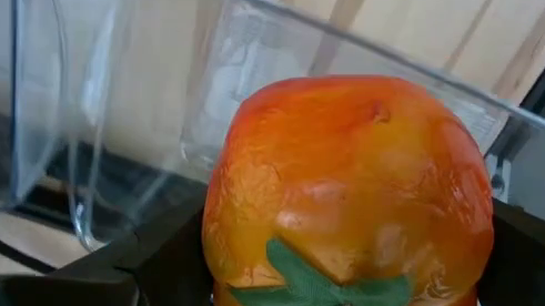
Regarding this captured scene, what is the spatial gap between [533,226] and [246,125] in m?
0.066

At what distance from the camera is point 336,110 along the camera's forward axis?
0.241ft

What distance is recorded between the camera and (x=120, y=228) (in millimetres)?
292

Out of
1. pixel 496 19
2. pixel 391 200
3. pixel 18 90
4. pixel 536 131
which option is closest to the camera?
pixel 391 200

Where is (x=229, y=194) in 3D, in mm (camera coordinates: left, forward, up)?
(9, 76, -8)

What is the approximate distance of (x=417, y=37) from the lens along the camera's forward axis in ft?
0.727

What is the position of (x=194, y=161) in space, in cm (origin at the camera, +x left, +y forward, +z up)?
(5.9, 28.6, -0.6)

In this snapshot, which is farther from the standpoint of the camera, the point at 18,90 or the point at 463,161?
the point at 18,90

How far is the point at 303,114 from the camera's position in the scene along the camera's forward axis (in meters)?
0.075

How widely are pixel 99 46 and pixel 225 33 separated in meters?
0.088

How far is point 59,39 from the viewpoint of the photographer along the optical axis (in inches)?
9.94

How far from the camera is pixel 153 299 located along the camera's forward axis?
66 millimetres

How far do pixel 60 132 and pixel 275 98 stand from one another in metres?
0.262

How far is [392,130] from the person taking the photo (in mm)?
69

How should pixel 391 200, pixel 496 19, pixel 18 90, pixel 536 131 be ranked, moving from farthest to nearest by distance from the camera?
pixel 18 90
pixel 536 131
pixel 496 19
pixel 391 200

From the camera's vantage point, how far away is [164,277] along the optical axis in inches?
2.75

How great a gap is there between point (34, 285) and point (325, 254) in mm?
45

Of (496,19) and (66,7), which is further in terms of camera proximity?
(66,7)

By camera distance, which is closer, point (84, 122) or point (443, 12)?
point (443, 12)

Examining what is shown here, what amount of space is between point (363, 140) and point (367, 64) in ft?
0.593

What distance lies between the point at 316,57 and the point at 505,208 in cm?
17.4

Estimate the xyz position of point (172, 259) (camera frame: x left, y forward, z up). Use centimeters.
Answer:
(1.9, 7.2, -2.1)

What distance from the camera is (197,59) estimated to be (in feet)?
0.812
